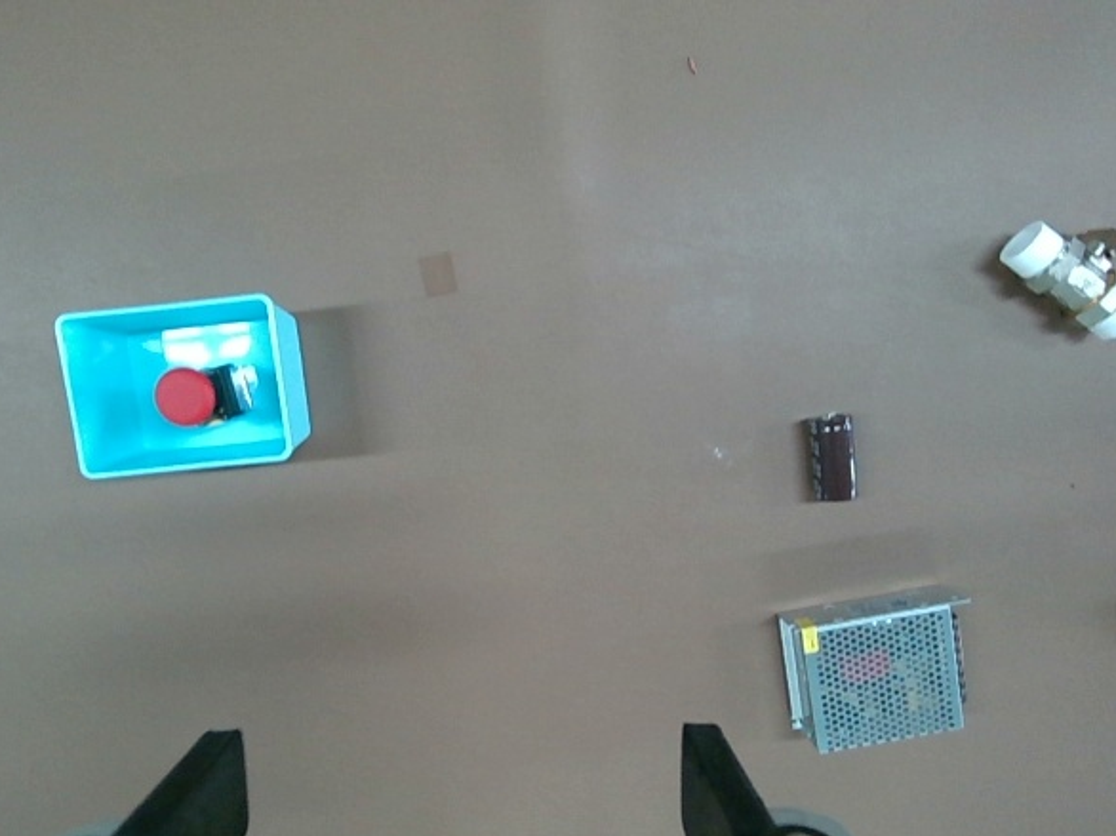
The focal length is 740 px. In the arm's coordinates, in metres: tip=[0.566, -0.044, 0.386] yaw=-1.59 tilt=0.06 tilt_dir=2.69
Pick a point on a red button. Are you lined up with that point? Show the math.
Red button: pixel (185, 395)
Where the gripper would land: (515, 471)
Offset right in the image: about -0.210 m
Offset up in the image: about 0.065 m
Image right, in the arm's axes = (cos(yaw), sin(yaw)) = (cos(-1.59), sin(-1.59)) = (-0.019, -1.000)
Image up, in the arm's axes = (-sin(yaw), cos(yaw)) = (1.000, -0.019)
Move = offset right * image right + offset up * image up = -0.210 * (-0.019, -1.000) + 0.065 * (1.000, -0.019) = (0.069, 0.209) m
Goal = tip + move = (0.566, -0.044) + (0.069, 0.209) = (0.635, 0.165) m
Length of the move = sqrt(0.069^2 + 0.209^2) = 0.220 m
Lined up (within 0.02 m)? 0.220 >= 0.02, so no
